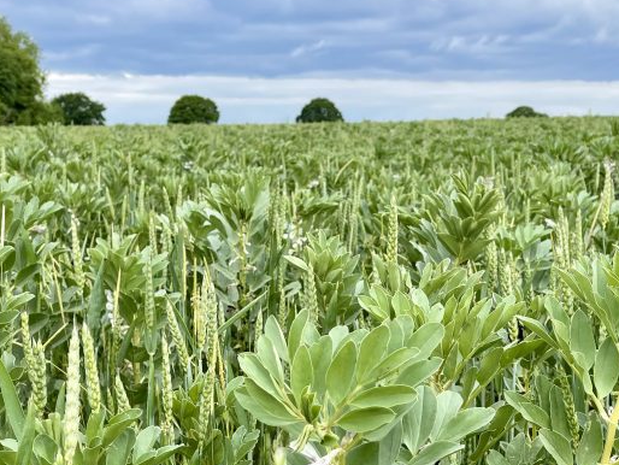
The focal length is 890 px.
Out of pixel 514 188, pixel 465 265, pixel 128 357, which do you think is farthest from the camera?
pixel 514 188

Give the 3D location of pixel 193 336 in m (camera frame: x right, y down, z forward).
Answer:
(-0.39, 0.35, 2.97)

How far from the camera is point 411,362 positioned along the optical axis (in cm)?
127

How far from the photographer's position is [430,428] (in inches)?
54.7

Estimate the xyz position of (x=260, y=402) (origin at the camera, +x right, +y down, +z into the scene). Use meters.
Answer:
(-0.07, 0.25, 1.27)

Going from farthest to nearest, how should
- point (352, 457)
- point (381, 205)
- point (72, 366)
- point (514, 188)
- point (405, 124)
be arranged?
point (405, 124), point (514, 188), point (381, 205), point (352, 457), point (72, 366)

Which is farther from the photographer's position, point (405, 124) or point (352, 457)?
point (405, 124)

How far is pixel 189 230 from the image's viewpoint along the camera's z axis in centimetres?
358

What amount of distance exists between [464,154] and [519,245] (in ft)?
18.9

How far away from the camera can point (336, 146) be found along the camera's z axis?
11362mm

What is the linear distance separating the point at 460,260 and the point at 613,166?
194 inches

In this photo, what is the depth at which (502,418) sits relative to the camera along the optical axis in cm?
162

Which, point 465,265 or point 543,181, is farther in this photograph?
point 543,181

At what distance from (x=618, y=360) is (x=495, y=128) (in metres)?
17.5

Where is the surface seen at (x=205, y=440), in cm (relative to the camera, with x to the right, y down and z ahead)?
(-20, 41, 171)

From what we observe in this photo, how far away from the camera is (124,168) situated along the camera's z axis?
7.06 m

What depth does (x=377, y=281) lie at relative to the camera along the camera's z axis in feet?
6.97

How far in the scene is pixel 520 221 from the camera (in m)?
4.03

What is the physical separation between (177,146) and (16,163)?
3966mm

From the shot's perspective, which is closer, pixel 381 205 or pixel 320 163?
pixel 381 205

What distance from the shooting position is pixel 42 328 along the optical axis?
2.82 m

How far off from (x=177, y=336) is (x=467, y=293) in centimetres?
62

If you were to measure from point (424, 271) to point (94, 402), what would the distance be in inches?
38.5
